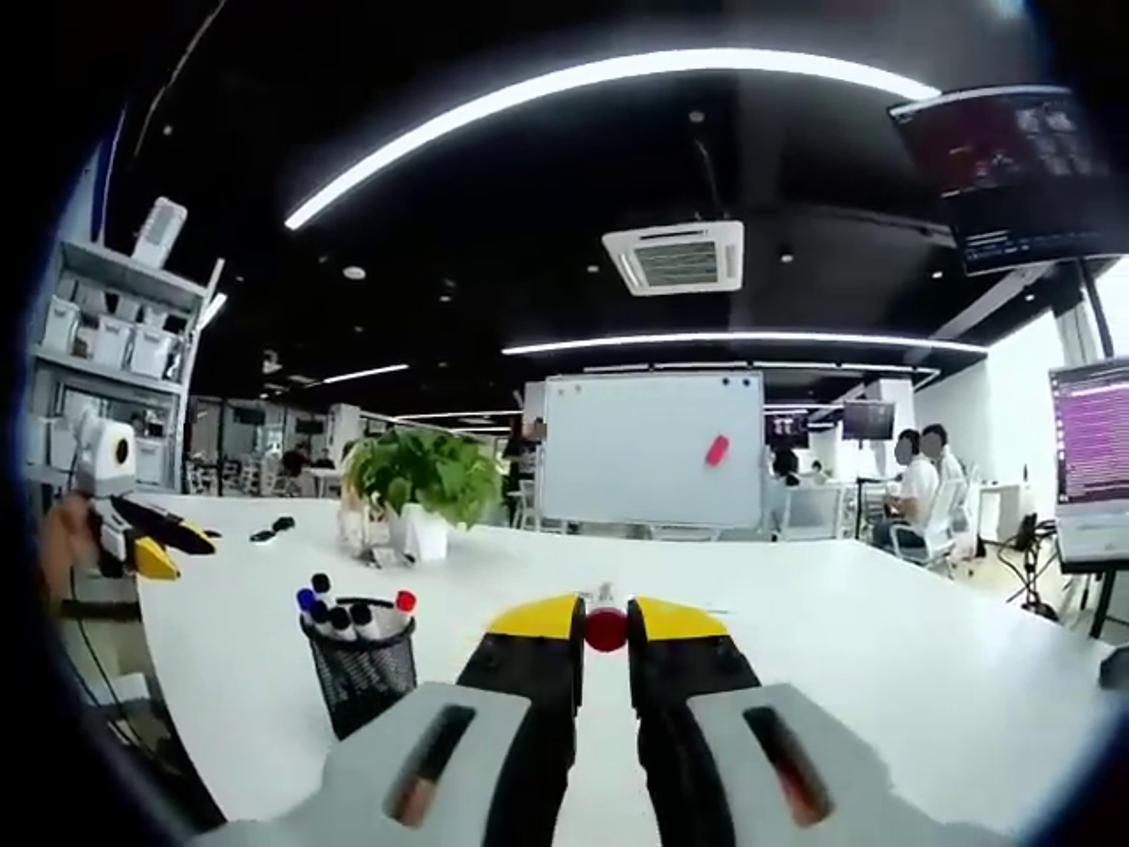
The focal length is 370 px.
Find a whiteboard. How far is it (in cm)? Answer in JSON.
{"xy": [628, 436], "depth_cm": 146.8}
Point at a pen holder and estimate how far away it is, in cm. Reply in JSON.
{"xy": [362, 674], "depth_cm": 16.4}
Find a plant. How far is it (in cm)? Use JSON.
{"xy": [441, 472], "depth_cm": 69.8}
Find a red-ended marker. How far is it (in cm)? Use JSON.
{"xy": [605, 627], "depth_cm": 10.1}
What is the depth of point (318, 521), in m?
1.007
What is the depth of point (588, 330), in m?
4.184
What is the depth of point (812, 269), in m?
2.625
